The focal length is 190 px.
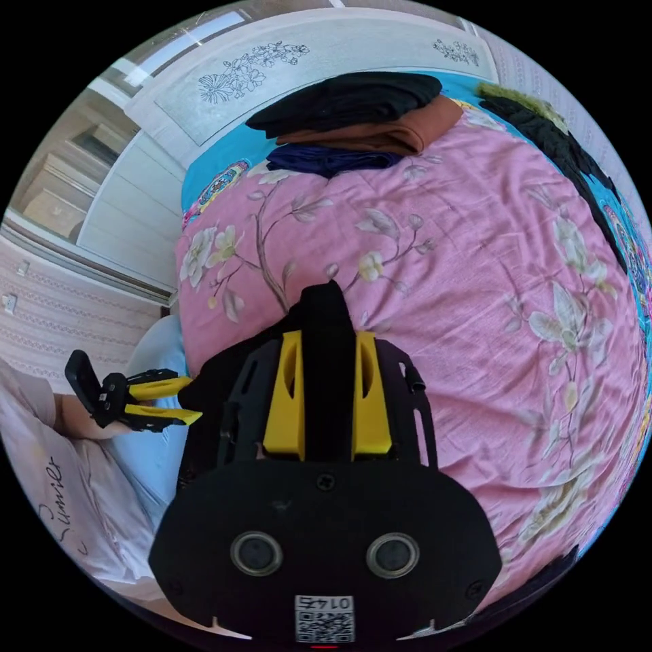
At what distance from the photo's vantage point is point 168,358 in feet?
0.982

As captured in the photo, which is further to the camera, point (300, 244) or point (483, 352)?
point (300, 244)

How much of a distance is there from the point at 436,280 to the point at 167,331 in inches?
18.29

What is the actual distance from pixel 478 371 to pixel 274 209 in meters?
0.285

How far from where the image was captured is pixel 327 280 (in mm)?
170

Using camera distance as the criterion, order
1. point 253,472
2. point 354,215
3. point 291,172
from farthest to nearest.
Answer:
1. point 291,172
2. point 354,215
3. point 253,472

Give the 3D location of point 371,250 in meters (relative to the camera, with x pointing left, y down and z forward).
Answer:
(-0.040, -0.075, 0.164)

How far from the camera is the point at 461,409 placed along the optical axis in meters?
0.118

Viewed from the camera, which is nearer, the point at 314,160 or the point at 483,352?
the point at 483,352

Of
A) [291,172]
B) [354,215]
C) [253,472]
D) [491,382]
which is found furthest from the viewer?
[291,172]

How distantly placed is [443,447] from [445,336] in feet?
0.287

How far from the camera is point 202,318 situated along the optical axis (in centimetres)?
22.0

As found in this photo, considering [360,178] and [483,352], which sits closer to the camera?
[483,352]

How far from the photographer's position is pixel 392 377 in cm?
8.5

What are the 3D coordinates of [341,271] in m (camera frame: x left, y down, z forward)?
(-0.013, -0.056, 0.168)

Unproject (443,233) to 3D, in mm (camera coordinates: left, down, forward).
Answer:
(-109, -94, 146)

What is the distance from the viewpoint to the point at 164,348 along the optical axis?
11.82 inches

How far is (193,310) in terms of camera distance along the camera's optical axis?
0.232 meters

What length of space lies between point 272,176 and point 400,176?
7.72 inches

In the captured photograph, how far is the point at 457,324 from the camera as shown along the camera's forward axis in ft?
0.430

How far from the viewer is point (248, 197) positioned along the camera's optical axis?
0.785 feet

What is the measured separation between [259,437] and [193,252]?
33.2cm

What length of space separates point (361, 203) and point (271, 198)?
132mm
